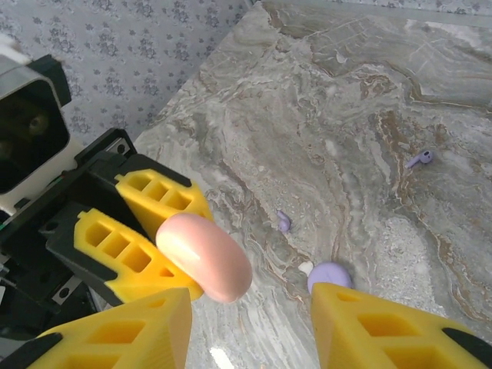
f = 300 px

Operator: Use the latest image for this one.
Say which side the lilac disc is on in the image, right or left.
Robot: Right.
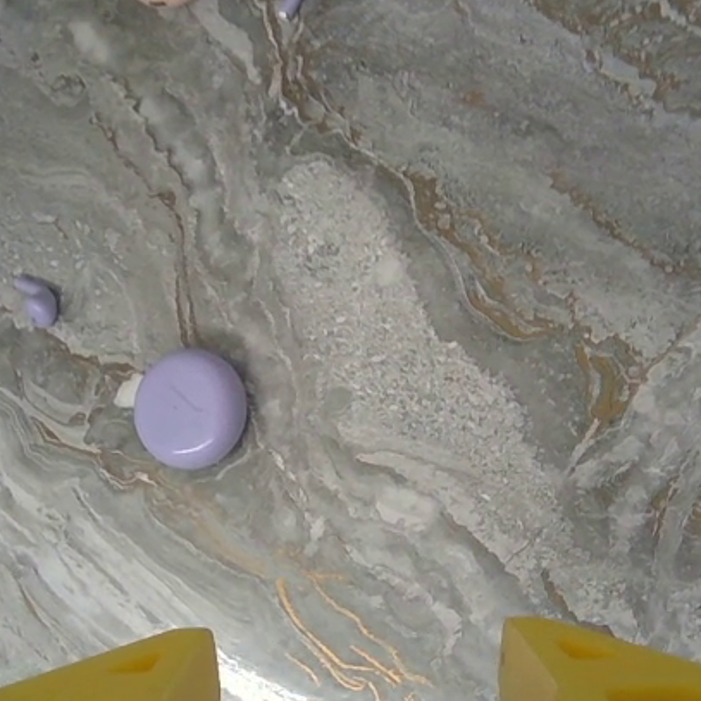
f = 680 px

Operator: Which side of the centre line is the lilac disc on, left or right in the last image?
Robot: Left.
